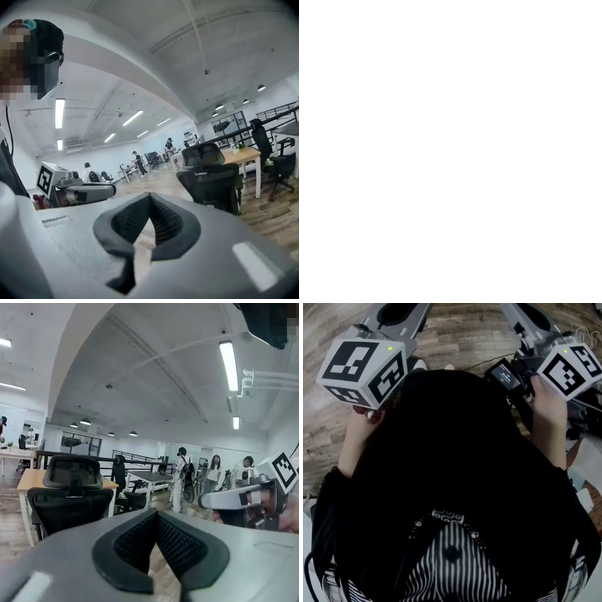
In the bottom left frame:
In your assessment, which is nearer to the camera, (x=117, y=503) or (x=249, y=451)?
(x=117, y=503)

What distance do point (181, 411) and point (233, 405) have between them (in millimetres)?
2811

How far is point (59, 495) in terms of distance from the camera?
49.5cm

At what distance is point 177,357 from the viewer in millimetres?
2086

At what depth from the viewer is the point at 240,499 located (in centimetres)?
13.3

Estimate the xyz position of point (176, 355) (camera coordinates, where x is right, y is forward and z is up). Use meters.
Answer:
(0.575, 2.007, 2.178)

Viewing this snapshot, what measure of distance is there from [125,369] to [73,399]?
3517mm

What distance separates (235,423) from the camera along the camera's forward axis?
3.35 m

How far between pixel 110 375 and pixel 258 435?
21.094ft

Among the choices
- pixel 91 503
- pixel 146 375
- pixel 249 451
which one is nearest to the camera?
pixel 91 503

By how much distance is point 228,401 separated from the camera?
2246 millimetres

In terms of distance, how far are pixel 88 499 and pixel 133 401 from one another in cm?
493.9

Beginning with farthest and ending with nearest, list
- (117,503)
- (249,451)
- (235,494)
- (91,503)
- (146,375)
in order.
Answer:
(249,451)
(146,375)
(117,503)
(91,503)
(235,494)

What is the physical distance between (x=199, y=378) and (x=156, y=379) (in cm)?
124.0

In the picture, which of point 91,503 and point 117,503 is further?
point 117,503

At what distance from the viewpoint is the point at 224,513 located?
15.4 centimetres

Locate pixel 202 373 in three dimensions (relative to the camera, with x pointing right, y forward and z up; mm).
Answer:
(1336, 2362, 2034)

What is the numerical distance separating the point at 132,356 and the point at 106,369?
1.07 m

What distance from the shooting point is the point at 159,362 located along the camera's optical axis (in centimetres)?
228.3

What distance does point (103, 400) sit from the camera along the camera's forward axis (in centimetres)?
483.1

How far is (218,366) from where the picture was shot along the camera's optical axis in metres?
1.94

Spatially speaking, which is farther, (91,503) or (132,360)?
(132,360)

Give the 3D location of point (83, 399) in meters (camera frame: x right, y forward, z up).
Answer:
(-3.215, 4.790, 2.556)
